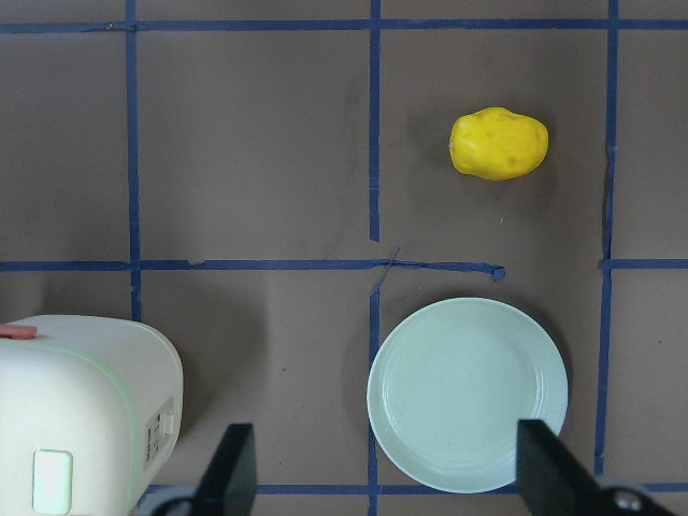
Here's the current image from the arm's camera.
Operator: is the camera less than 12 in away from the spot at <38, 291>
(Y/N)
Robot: N
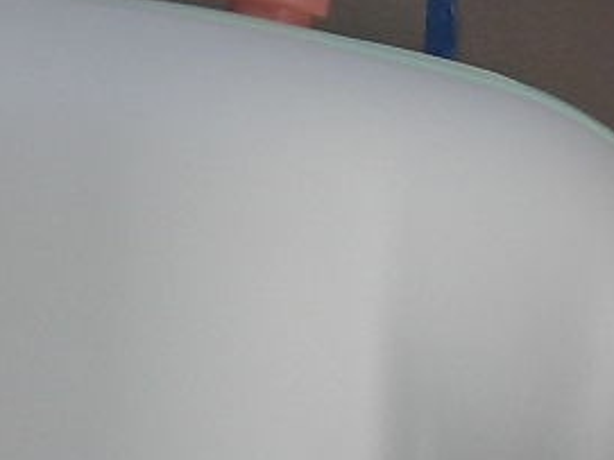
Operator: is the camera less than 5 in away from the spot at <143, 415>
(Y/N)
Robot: N
